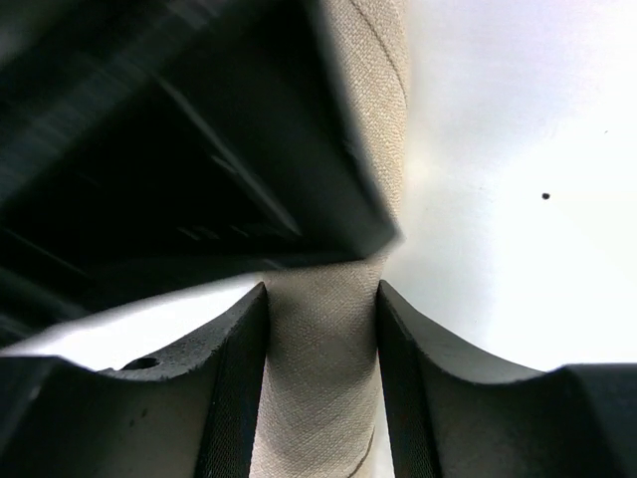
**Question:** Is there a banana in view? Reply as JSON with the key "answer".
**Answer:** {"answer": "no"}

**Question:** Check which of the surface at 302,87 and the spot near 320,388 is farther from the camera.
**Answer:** The spot near 320,388 sits farther back.

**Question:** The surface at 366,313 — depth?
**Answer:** It's 130 mm away.

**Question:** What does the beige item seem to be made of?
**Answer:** It seems to be made of soft, stitched fabric.

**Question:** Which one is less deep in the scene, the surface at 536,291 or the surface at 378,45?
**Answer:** Going with the surface at 378,45.

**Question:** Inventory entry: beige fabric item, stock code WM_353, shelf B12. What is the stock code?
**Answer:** The stock code is WM_353.

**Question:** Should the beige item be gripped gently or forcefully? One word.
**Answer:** Gently

